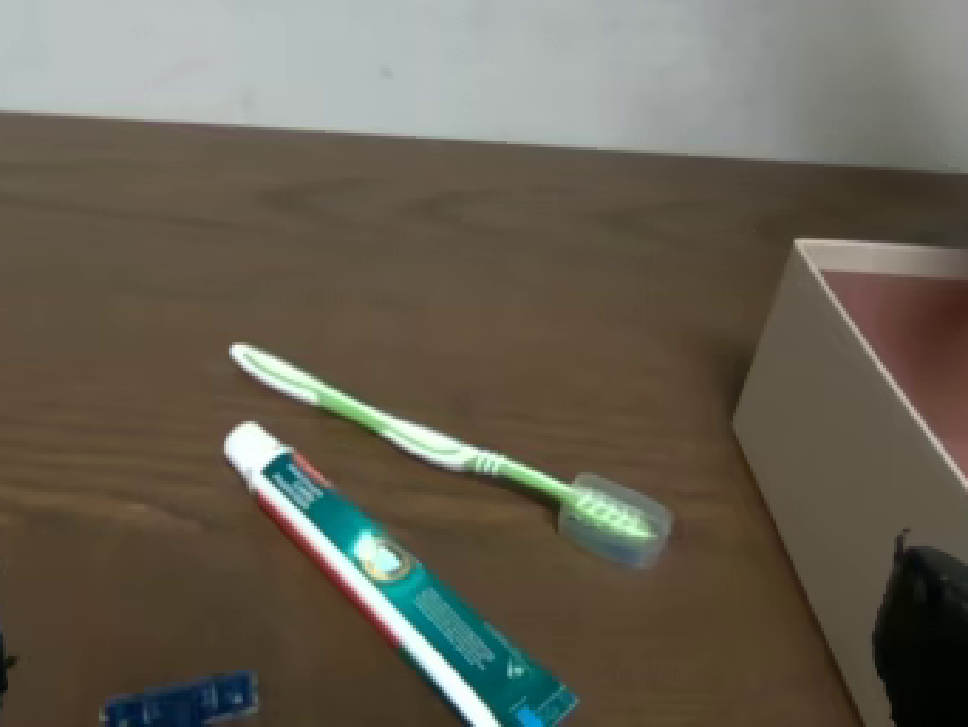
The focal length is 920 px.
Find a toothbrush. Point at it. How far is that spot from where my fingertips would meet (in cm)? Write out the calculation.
Where the fingertips would meet: at (410, 600), depth ~ 9.5 cm
Toothbrush: at (621, 527), depth ~ 31.6 cm
Ahead = object depth - fingertip depth = 31.6 - 9.5 = 22.1 cm
Right of the fingertips ~ 7.0 cm
Down from the fingertips ~ 5.3 cm
Total distance = sqrt(ahead**2 + right**2 + down**2) = sqrt(22.1**2 + 7.0**2 + 5.3**2) = 23.8 cm
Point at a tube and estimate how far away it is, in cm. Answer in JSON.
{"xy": [508, 697], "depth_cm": 26.5}
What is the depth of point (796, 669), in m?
0.291
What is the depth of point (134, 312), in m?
0.421
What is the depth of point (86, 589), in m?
0.292
